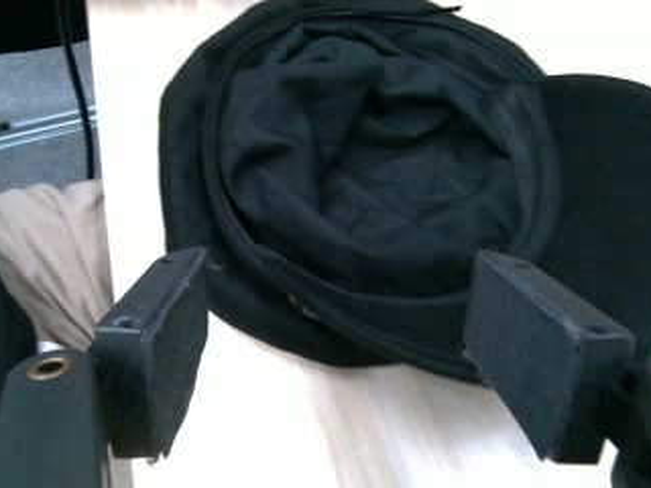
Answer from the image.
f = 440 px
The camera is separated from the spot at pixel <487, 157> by 25.1cm.
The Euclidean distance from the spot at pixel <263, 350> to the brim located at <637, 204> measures 17.2cm.
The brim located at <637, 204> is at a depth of 18.8cm.
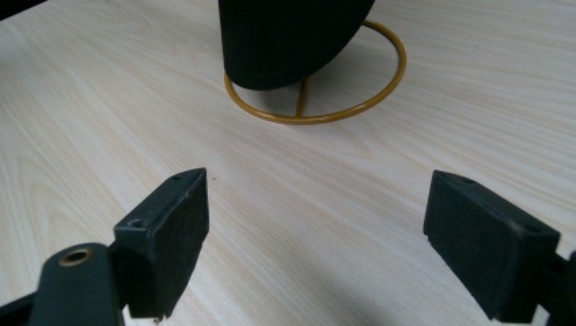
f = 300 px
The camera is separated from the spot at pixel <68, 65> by 33.5cm.
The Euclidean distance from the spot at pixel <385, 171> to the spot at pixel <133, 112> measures 21.8cm.
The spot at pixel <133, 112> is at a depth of 26.1cm.
